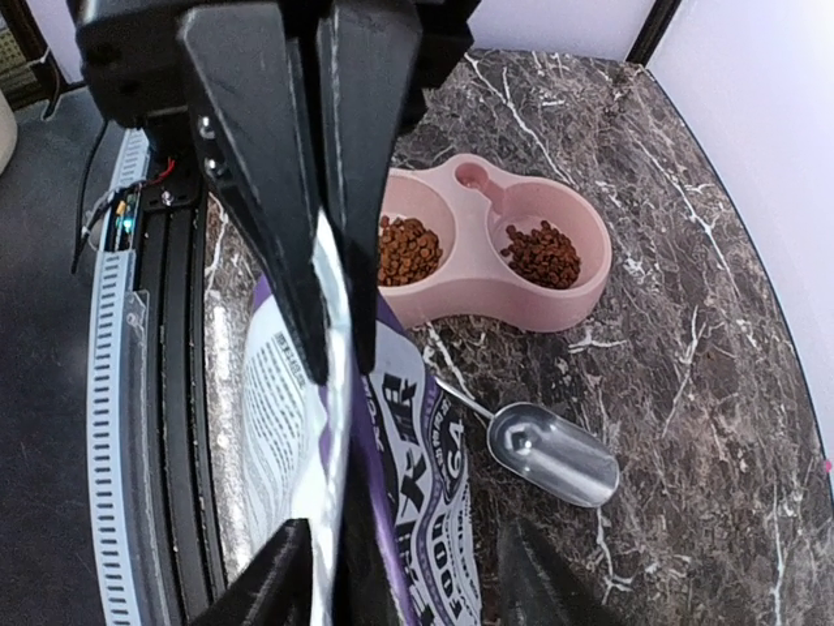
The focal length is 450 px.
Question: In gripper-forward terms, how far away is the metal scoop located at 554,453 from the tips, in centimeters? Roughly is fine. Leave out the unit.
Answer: 18

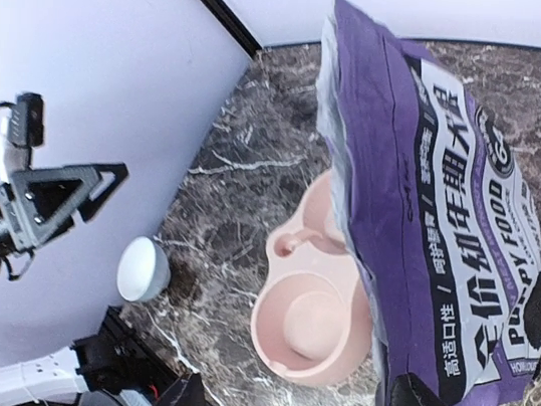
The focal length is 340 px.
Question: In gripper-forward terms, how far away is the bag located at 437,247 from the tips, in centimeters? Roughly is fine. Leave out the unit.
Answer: 9

